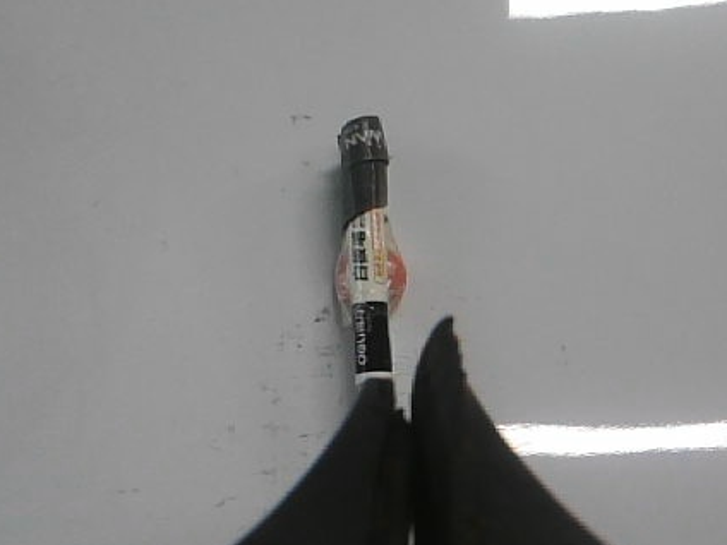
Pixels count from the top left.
(1) Which object lies further away from the lens, the point at x=652, y=335 or the point at x=18, y=11?
Solution: the point at x=18, y=11
(2) Quick one: the point at x=91, y=389 or the point at x=573, y=535, which is farther out from the camera?
Solution: the point at x=91, y=389
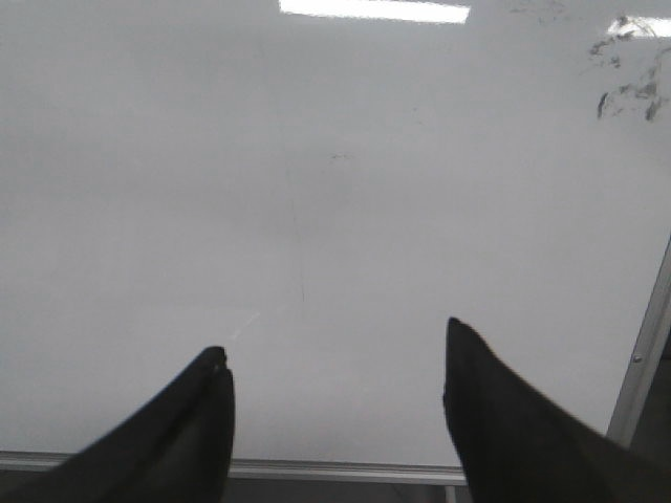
(3) Quick one: the point at x=294, y=475 or the point at x=520, y=81, which is farther out from the camera?
Solution: the point at x=294, y=475
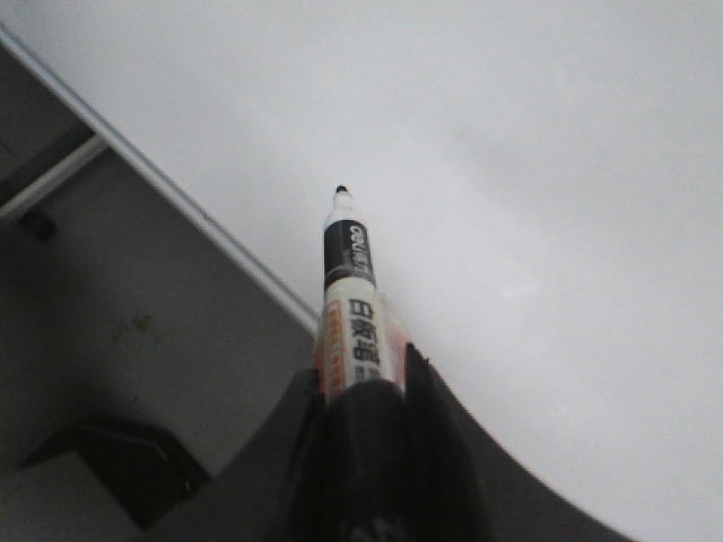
(4) Quick one: the point at x=503, y=296 or the point at x=207, y=202, which is farther out from the camera?
Solution: the point at x=207, y=202
